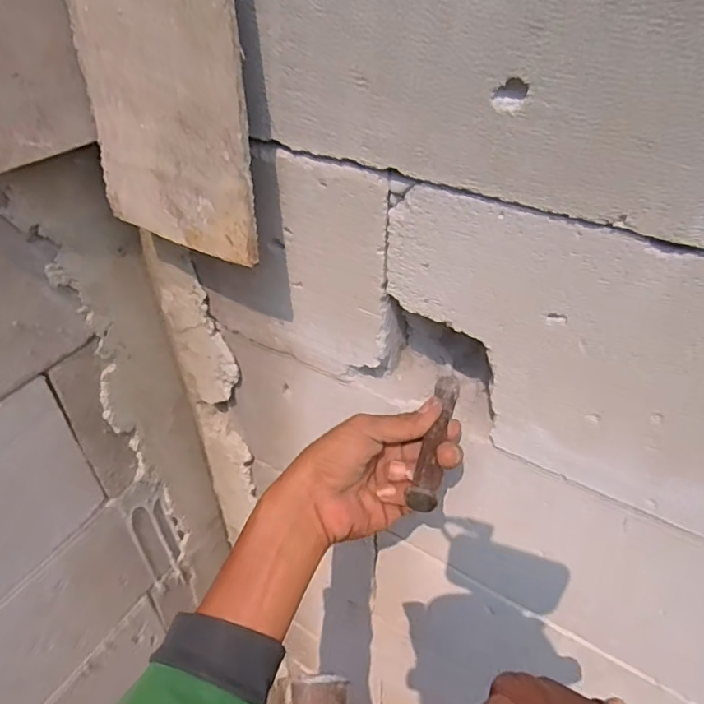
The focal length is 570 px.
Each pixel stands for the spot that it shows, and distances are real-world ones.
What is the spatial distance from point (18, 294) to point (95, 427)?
172 mm

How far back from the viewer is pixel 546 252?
33.2 centimetres

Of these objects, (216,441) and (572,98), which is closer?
(572,98)

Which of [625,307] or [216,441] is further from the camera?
[216,441]

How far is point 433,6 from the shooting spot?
28.6 cm

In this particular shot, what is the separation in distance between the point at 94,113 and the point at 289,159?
159 mm

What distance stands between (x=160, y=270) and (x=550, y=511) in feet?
1.35

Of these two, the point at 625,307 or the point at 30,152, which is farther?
the point at 30,152

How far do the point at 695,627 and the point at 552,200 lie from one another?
358 millimetres

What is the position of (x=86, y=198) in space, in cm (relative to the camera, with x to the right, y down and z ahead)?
(-22.4, -13.0, 47.9)

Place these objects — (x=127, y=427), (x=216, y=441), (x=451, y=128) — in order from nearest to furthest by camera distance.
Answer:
(x=451, y=128) → (x=127, y=427) → (x=216, y=441)

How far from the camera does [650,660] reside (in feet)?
1.60

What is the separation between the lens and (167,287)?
0.56 metres

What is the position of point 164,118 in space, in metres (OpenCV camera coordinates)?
(-0.127, -0.159, 0.385)

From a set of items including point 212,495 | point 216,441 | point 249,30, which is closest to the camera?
point 249,30

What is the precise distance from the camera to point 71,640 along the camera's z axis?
0.67m

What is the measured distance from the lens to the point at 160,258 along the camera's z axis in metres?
0.53

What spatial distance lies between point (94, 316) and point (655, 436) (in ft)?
1.56

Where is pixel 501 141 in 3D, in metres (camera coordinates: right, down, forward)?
(0.081, -0.114, 0.306)

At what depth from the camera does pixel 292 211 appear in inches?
16.72

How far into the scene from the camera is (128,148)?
0.42 meters

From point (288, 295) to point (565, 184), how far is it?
0.25m

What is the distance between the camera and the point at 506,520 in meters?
0.49
